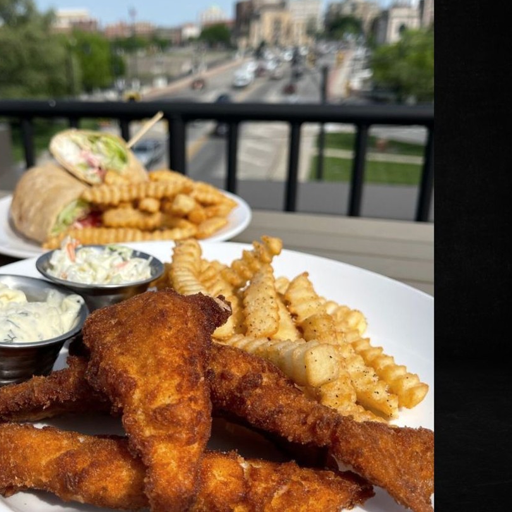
Between the wrap sandwich half seen at x=95, y=156 and the white plate seen at x=21, y=246, the greater distance from the camera belongs to the wrap sandwich half.
Between the point at x=363, y=390 and the point at x=112, y=282, the greater distance from the camera belongs to the point at x=112, y=282.
Between the point at x=188, y=347 and the point at x=260, y=322, the greater distance from the camera belongs to the point at x=260, y=322.
